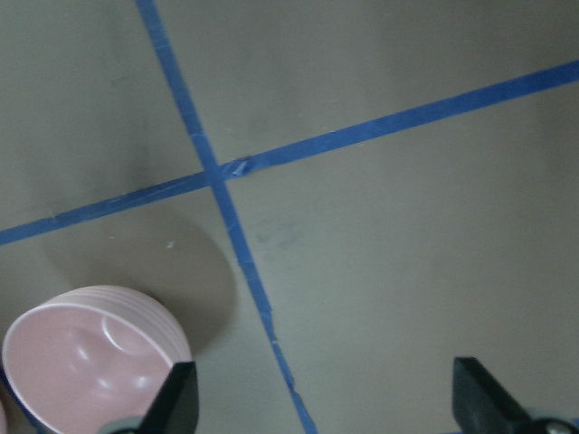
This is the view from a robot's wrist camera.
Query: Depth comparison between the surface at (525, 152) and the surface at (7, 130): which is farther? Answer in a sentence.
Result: Of the pair the surface at (525, 152) and the surface at (7, 130), the one farther out is the surface at (7, 130).
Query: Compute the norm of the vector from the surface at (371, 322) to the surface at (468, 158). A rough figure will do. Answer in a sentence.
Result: The surface at (468, 158) lies at a distance from the surface at (371, 322) of about 120 mm.
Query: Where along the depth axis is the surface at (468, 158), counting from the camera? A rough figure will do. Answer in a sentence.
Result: In camera coordinates, the surface at (468, 158) has a depth of 226 mm.
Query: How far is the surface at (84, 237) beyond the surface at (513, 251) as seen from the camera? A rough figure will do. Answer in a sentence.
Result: Measured from the camera, the surface at (84, 237) sits behind the surface at (513, 251) by 39 mm.
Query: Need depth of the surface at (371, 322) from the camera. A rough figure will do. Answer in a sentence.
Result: The distance from the camera to the surface at (371, 322) comes out to 275 mm.
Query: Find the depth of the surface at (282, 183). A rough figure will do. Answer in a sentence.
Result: The surface at (282, 183) sits 246 mm from the camera.
